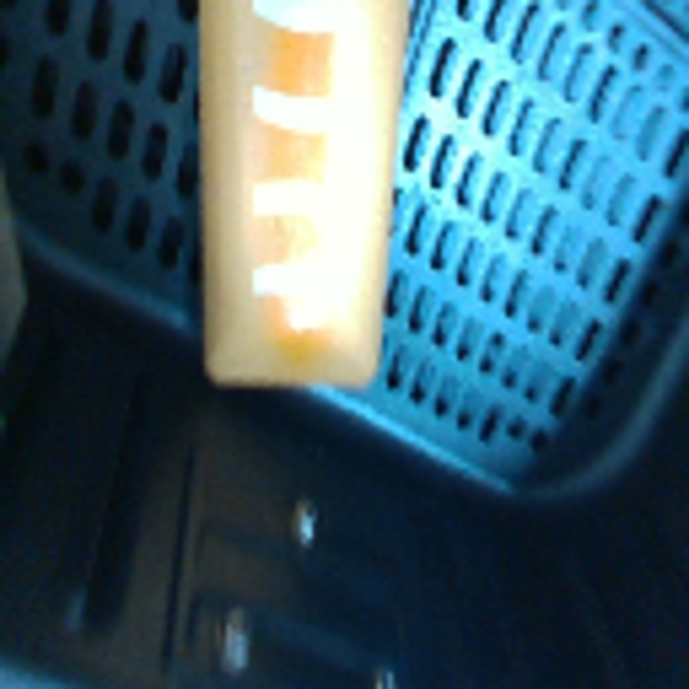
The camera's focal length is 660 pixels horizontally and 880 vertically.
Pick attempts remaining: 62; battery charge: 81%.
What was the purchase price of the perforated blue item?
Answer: Cannot be determined from the photo.
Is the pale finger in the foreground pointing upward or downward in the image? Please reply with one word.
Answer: Downward
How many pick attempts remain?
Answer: There are 62 pick attempts remaining.
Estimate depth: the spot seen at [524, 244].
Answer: 28.7cm
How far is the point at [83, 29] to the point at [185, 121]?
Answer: 4.2cm
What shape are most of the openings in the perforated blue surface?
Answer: Most of the openings are elongated slots with rounded ends.
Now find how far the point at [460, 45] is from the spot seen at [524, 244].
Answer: 6.9cm
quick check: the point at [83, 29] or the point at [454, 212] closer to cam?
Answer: the point at [83, 29]
